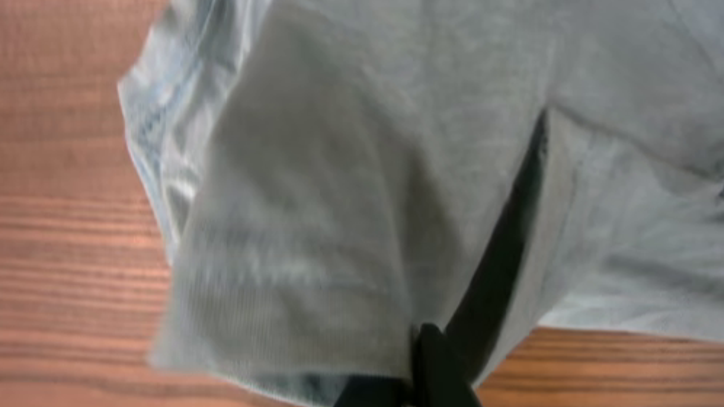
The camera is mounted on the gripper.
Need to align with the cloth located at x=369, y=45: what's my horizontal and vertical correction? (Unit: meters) left by 0.017 meters, up by 0.037 meters
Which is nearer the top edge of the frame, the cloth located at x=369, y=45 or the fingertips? the cloth located at x=369, y=45
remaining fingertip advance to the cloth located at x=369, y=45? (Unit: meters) 0.122 meters
